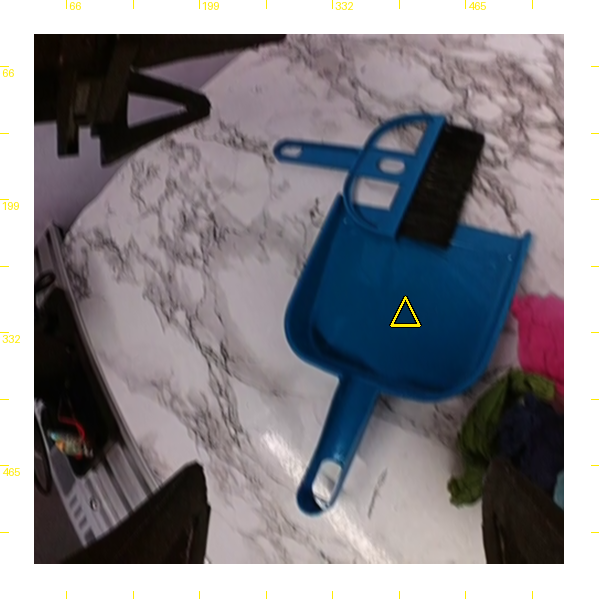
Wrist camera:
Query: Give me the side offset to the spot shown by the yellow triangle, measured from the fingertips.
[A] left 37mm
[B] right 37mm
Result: B
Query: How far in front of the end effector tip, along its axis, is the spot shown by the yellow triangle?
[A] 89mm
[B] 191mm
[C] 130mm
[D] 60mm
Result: C
